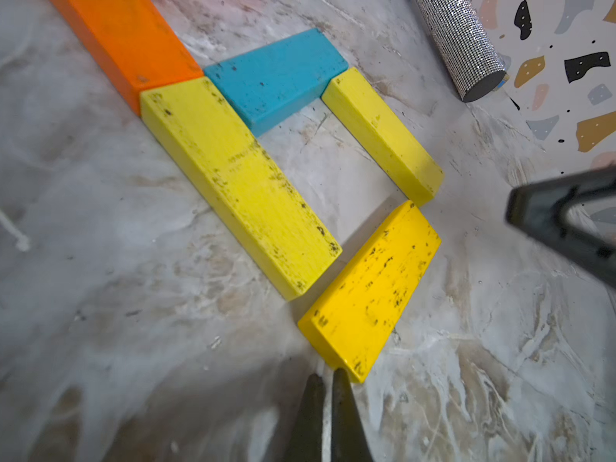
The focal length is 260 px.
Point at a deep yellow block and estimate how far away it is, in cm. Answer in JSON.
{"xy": [351, 98], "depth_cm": 15.1}
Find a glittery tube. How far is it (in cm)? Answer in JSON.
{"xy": [474, 66], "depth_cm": 24.6}
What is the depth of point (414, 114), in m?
0.211
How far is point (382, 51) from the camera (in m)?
0.221
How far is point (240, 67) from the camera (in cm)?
11.7
